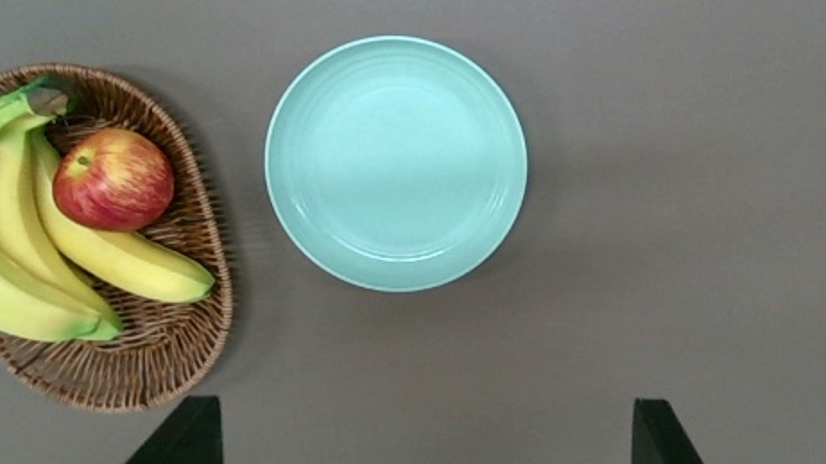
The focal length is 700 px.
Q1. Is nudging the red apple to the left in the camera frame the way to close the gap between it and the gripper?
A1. No

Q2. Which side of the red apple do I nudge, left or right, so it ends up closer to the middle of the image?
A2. Left

